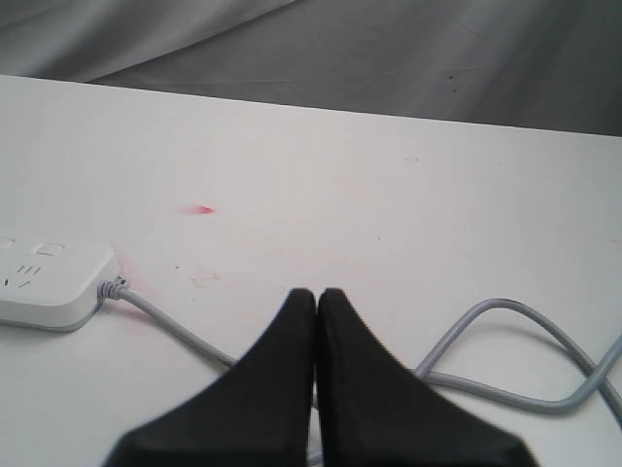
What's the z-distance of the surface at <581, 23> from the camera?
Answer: 108.0cm
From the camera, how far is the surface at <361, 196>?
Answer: 50.6cm
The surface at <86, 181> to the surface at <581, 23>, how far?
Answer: 109.0cm
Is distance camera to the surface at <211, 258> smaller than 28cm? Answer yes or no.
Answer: No
